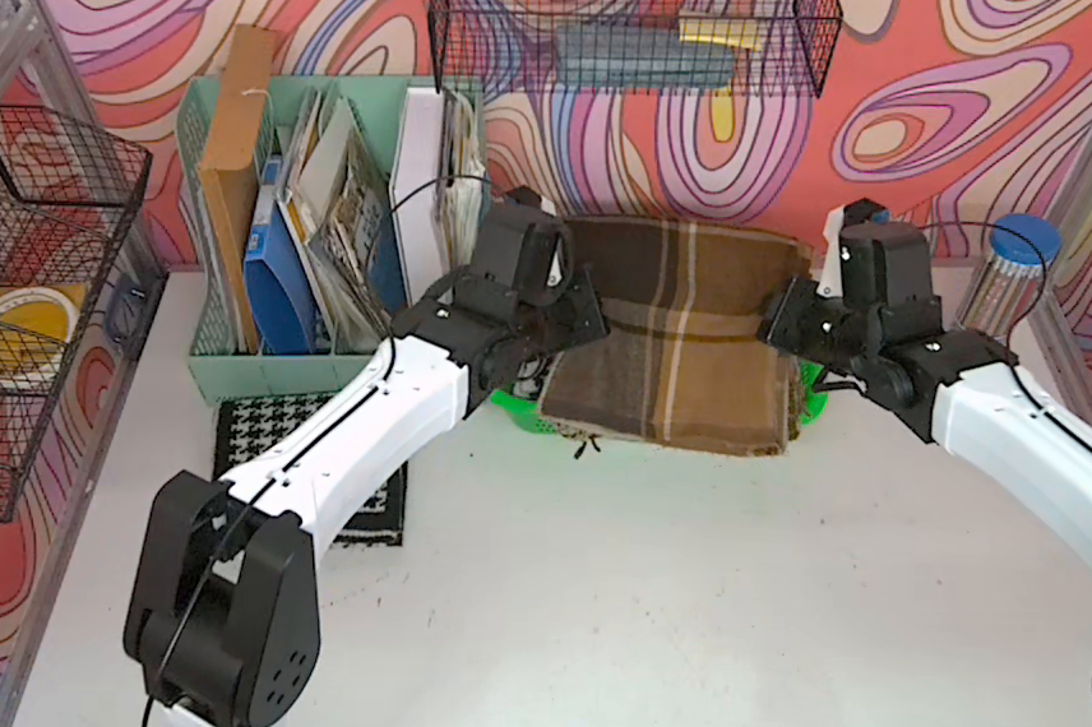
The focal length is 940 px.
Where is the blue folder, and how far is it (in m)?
(285, 313), 0.980 m
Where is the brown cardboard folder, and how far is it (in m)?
(231, 176), 0.847 m
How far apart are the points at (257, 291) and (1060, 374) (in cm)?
94.4
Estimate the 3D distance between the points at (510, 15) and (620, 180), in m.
0.256
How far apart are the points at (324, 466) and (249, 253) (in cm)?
46.0
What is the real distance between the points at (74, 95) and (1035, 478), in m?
1.011
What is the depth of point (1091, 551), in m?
0.529
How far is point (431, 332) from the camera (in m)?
0.650
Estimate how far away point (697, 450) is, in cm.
91.2
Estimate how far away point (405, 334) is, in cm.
64.3
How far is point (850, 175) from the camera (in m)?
1.151
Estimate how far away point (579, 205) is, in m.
1.203
